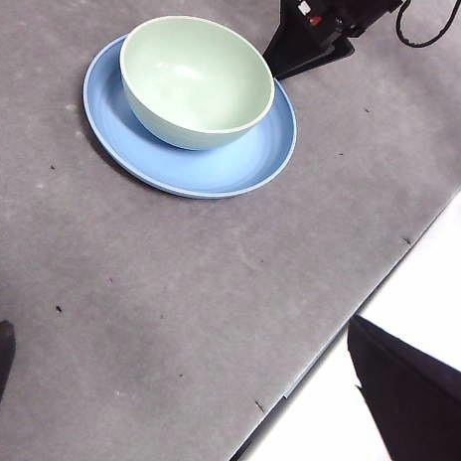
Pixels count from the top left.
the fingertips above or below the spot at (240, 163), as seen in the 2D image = below
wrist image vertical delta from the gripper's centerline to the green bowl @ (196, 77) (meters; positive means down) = -0.049
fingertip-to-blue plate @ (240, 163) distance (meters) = 0.314
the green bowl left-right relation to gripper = right
